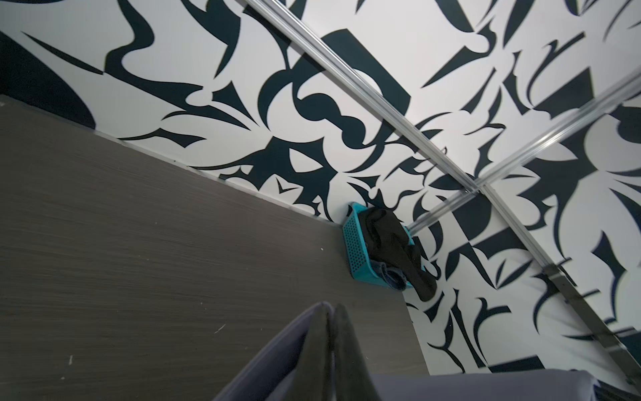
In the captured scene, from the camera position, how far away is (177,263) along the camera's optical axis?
44.0 cm

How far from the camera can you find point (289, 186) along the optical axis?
72.3cm

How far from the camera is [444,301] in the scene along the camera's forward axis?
0.830m

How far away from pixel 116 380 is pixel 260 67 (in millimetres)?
539

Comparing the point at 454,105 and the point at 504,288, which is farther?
the point at 504,288

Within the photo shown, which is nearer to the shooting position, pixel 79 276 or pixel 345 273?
pixel 79 276

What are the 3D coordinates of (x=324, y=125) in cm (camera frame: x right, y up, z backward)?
(-0.4, 16.8, -59.6)

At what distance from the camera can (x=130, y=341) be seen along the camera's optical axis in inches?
13.29

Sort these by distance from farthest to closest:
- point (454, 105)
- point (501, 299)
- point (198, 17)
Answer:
point (501, 299) → point (454, 105) → point (198, 17)

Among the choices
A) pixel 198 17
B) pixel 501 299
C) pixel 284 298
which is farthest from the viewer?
pixel 501 299

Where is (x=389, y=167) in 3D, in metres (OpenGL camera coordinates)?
(0.208, 0.079, -0.745)

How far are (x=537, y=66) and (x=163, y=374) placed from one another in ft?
3.234

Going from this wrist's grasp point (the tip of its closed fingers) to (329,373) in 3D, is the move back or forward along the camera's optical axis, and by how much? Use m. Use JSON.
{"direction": "back", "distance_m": 0.025}

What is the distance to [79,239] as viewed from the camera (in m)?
0.367

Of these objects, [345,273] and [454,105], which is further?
[345,273]

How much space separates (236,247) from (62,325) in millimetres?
278

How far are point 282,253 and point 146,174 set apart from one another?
36.3 cm

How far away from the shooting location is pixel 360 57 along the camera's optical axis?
48.9 cm

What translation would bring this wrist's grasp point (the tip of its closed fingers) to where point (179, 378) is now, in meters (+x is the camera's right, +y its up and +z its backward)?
(-0.229, -0.219, -0.253)

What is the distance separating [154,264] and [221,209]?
0.187m

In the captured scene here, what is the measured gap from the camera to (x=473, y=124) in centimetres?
66.4

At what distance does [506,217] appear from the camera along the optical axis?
2.406 ft

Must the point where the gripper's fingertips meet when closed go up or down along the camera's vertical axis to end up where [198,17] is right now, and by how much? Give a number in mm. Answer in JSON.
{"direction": "up", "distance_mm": 346}

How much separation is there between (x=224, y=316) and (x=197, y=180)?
319mm

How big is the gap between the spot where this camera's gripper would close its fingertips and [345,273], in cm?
67.9

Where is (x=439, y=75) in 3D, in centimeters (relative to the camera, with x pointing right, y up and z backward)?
(27.4, 26.6, -54.5)

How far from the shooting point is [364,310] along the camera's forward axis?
69.5 cm
